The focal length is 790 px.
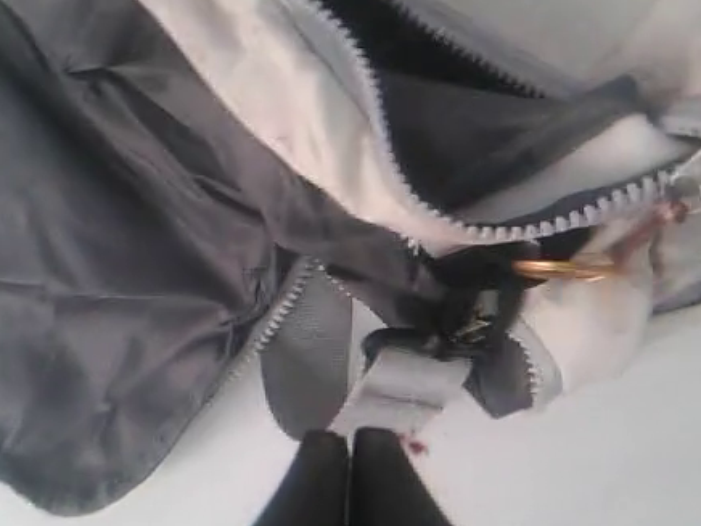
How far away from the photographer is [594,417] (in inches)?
12.30

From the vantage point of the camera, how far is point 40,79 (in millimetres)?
277

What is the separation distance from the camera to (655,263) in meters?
0.24

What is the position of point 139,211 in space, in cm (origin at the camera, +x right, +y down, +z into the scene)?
(-7.3, -1.8, 27.5)

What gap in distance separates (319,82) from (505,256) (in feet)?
0.25

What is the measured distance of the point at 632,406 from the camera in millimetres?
309

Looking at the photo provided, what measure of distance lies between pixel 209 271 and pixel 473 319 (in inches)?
3.59

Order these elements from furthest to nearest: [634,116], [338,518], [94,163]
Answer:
[94,163]
[634,116]
[338,518]

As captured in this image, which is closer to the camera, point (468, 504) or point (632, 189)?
point (632, 189)

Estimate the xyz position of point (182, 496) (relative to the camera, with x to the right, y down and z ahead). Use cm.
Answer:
(-7.2, 10.1, 34.1)

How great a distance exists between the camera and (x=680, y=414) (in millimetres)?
305

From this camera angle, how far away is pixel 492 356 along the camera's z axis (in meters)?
0.27

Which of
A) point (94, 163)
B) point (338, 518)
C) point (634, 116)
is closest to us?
point (338, 518)

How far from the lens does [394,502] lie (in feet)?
0.30

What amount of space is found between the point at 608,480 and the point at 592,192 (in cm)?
15.7

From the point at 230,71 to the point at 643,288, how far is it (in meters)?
0.14

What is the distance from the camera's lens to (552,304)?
0.25 m

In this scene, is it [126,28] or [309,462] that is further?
[126,28]

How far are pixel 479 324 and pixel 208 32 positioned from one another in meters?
0.12

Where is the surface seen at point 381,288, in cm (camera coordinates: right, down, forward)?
(1.0, 0.8, 25.8)

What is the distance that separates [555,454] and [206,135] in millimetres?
183

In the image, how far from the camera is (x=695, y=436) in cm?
30.4

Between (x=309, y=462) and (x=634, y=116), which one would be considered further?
(x=634, y=116)
